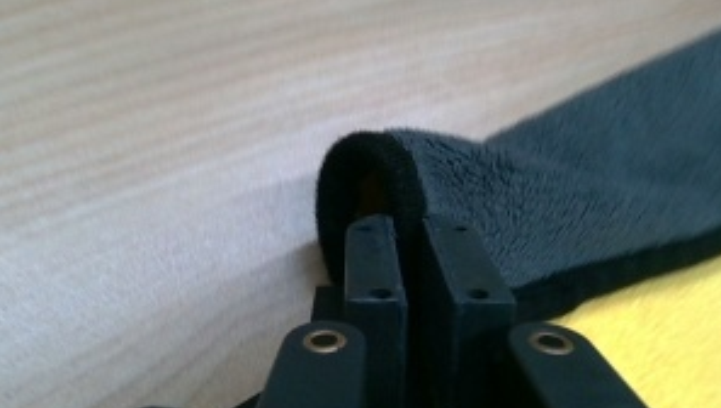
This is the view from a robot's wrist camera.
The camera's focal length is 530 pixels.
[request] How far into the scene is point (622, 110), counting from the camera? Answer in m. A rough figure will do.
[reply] Approx. 0.19 meters
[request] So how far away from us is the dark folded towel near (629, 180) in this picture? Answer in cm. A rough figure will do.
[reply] Approx. 17 centimeters
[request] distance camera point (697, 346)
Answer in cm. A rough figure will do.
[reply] Approx. 14 centimeters
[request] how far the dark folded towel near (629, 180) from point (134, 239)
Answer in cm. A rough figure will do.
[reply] Approx. 15 centimeters
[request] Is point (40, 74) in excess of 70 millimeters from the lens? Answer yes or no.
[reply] Yes
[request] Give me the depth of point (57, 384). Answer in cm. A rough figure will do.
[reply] Approx. 10 centimeters
